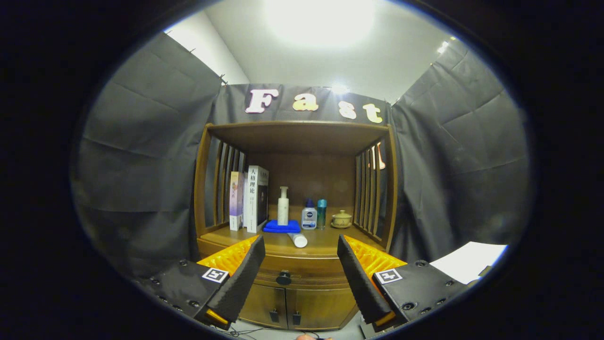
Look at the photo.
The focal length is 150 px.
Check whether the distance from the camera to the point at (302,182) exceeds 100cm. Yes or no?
No.
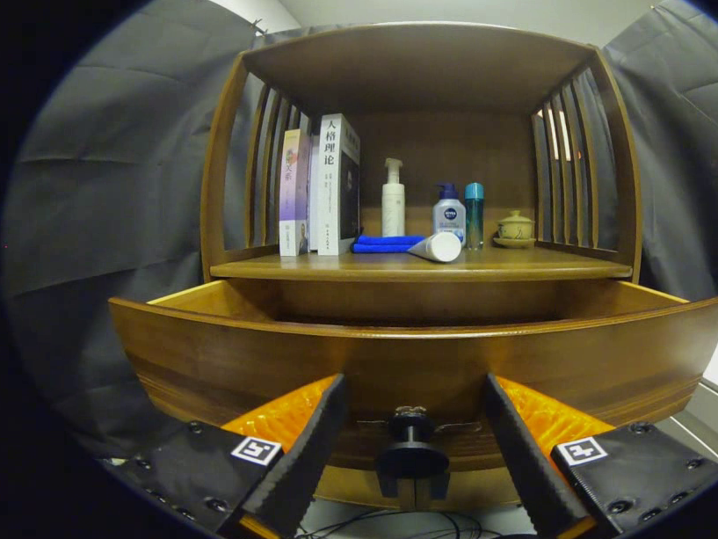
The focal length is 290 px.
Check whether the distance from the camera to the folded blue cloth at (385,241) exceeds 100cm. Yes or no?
No.
